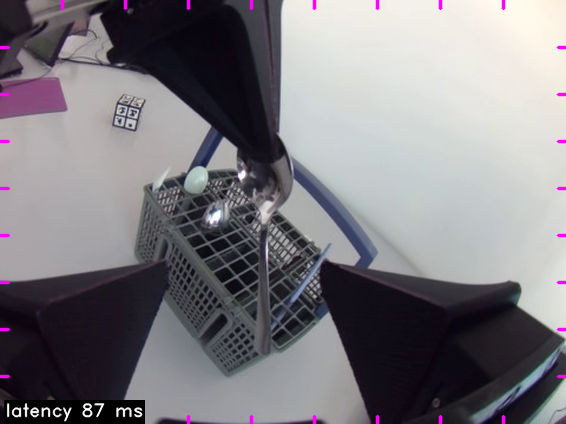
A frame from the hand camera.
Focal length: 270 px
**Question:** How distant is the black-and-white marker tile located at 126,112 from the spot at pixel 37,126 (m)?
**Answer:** About 0.213 m.

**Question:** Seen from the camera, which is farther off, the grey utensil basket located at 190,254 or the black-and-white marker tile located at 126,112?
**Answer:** The farther one is the black-and-white marker tile.

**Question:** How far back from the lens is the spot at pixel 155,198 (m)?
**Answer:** Depth: 0.253 m.

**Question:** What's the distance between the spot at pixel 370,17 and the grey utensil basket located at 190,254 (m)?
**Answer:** It's about 0.751 m.

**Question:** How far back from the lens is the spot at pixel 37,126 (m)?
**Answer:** 0.358 m from the camera.

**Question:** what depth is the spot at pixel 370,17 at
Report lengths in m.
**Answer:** Its depth is about 0.573 m.

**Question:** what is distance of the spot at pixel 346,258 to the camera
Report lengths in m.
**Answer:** It's roughly 0.572 m from the lens.

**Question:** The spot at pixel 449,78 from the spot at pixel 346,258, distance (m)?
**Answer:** Straight line: 0.530 m.

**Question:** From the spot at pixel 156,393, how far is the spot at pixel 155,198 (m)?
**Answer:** It's about 0.213 m.

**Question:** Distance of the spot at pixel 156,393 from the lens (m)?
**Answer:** About 0.211 m.

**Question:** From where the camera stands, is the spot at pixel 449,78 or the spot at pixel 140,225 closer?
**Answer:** Should be the spot at pixel 140,225.

